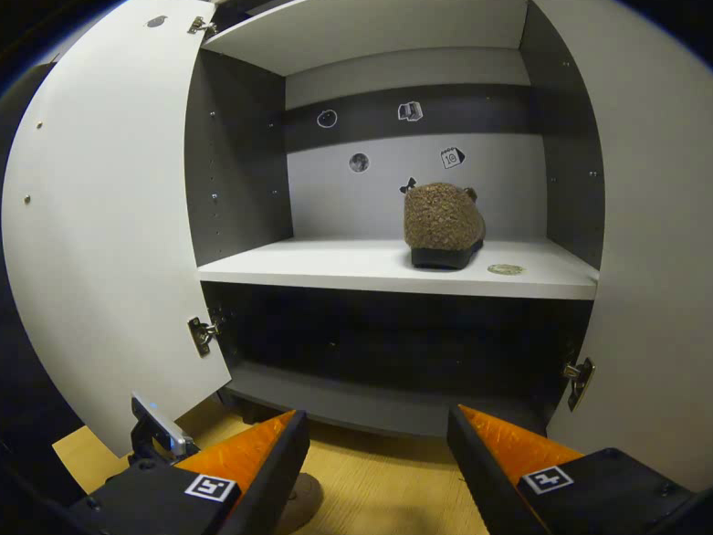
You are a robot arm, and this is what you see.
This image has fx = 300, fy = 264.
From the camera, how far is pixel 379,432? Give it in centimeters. Maybe 28.0 cm.
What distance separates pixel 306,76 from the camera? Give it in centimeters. 49.6 cm, roughly.
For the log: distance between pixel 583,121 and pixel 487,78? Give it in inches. That's roughly 10.6 in.
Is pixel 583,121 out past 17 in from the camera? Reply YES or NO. NO
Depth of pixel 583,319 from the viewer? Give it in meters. Approximately 0.222 m.
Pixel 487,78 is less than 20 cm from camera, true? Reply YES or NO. NO
